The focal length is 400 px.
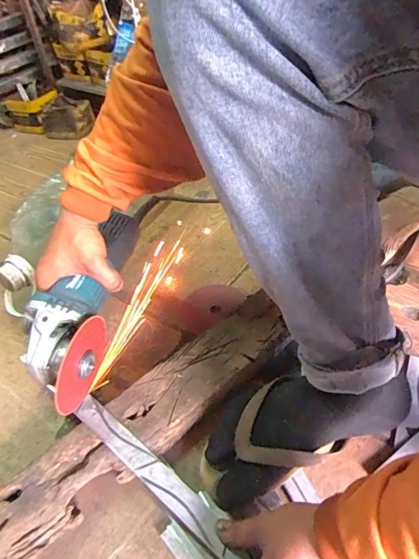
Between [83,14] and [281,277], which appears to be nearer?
[281,277]

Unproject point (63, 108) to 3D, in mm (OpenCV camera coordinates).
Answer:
(-383, -449, 1054)

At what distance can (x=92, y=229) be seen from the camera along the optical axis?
1.525 ft

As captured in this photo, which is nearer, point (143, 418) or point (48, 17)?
point (143, 418)

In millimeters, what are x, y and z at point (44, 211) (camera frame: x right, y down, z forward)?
(-243, -100, 590)

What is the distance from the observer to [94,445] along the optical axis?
421 mm

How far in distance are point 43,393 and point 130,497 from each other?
0.612 feet

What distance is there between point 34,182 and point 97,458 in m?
0.757

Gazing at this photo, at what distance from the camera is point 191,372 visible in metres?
0.471

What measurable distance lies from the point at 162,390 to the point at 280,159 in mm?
311

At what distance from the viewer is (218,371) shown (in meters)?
0.470

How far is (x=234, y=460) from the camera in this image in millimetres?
402

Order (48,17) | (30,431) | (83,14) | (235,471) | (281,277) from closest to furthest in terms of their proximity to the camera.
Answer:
(281,277) → (235,471) → (30,431) → (83,14) → (48,17)

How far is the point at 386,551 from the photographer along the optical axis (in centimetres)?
24.1

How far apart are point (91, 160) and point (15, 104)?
0.880 meters

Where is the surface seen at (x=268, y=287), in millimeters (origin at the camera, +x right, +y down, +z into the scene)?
(49, 6, 334)

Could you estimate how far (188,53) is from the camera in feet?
0.691

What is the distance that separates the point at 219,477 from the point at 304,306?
8.03 inches

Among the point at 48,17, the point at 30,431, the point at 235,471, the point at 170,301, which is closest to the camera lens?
the point at 235,471

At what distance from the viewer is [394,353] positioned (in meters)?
0.356

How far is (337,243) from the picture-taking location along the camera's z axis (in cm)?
28.4

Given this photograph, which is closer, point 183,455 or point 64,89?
point 183,455

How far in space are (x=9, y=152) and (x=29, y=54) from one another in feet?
1.096
